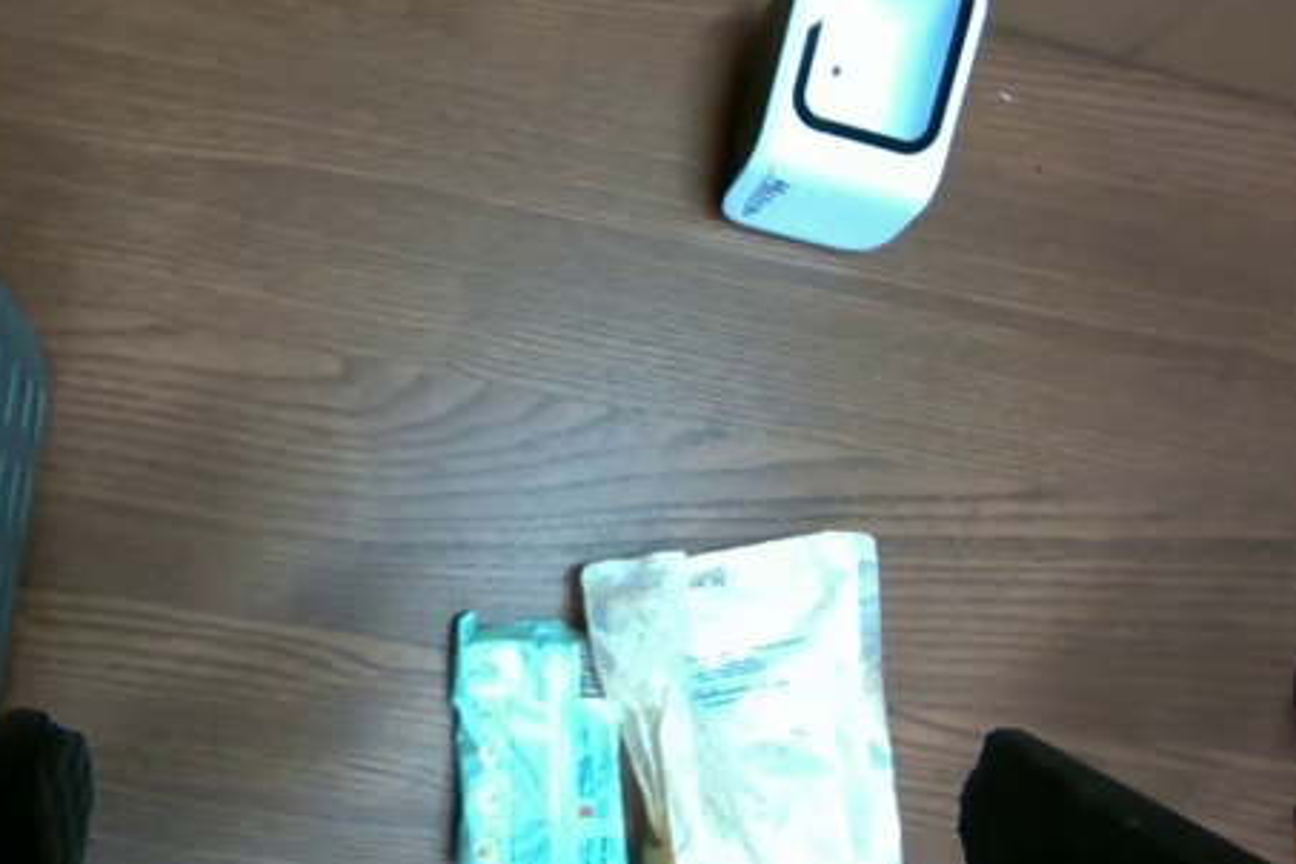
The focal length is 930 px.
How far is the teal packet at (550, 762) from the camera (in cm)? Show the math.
Actual size ≈ 7.0 cm
Endpoints: (456, 767), (618, 760)
Apparent size = √((618 - 456)² + (767 - 760)²) = 162 px
Distance from the camera = focal length × actual size / apparent size = 930 × 7.0 / 162 = 40.2 cm
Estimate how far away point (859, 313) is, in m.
0.48
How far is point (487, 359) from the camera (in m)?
0.44
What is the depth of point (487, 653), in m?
0.40
